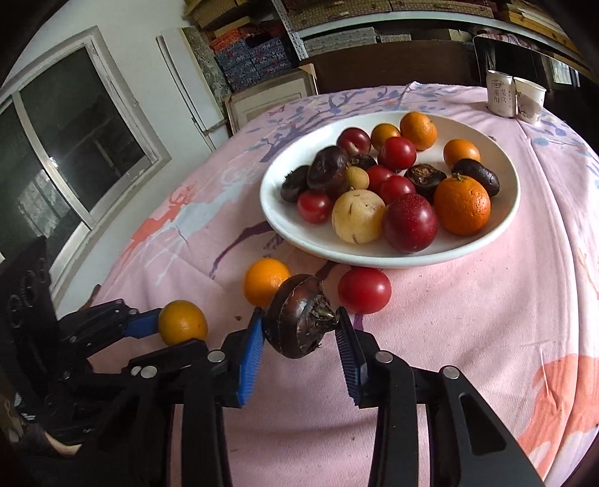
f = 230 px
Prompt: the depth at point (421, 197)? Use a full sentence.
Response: Point (421, 197) sits 13.2 cm from the camera.

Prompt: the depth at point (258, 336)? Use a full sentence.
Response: Point (258, 336) sits 10.2 cm from the camera.

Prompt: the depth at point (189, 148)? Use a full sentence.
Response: Point (189, 148) sits 121.2 cm from the camera.

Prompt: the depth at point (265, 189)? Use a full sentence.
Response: Point (265, 189) sits 21.8 cm from the camera.

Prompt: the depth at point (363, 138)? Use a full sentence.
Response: Point (363, 138) sits 22.3 cm from the camera.

